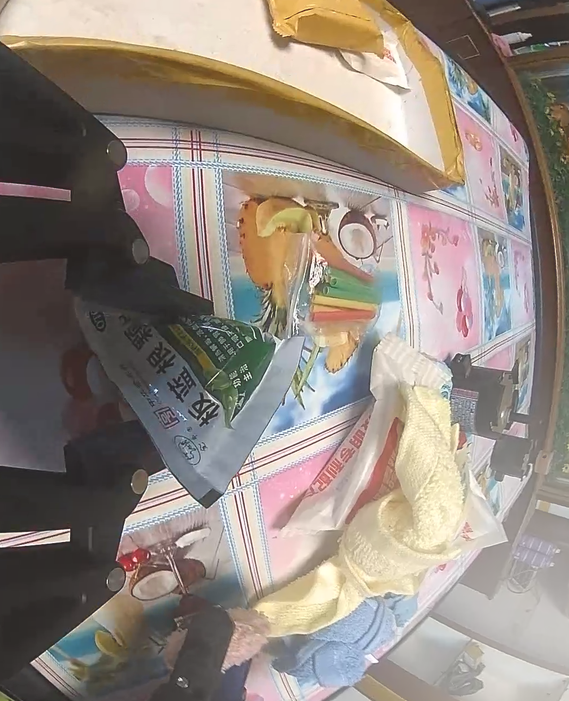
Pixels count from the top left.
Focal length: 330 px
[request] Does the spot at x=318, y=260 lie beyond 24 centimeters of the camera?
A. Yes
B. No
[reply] B
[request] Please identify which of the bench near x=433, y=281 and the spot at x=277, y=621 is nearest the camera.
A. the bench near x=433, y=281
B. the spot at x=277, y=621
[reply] B
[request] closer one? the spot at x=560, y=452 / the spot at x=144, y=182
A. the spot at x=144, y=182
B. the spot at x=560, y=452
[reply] A
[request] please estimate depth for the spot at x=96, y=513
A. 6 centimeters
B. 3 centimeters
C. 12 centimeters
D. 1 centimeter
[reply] A
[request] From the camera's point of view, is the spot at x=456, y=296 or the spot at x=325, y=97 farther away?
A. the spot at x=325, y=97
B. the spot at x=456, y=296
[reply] B
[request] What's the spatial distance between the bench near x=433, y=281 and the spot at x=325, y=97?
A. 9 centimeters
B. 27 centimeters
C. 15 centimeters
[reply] C
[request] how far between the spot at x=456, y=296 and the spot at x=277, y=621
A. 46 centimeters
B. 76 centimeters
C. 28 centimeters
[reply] C
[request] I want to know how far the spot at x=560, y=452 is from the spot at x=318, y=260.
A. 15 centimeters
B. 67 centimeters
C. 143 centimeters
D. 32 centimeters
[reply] C
